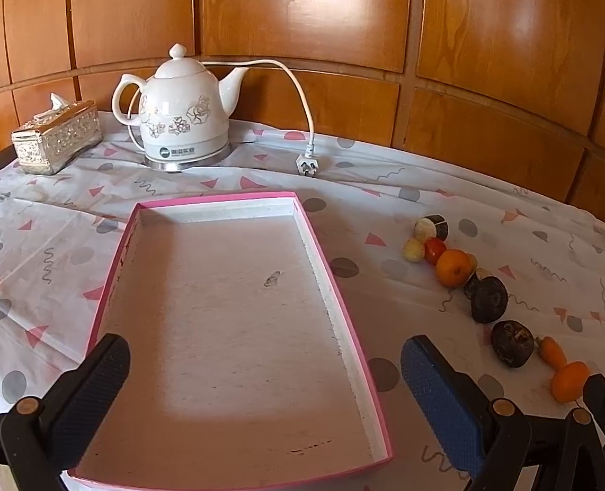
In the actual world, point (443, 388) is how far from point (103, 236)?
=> ~37.4 centimeters
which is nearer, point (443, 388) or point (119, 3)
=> Point (443, 388)
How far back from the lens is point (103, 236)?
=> ~33.0 centimeters
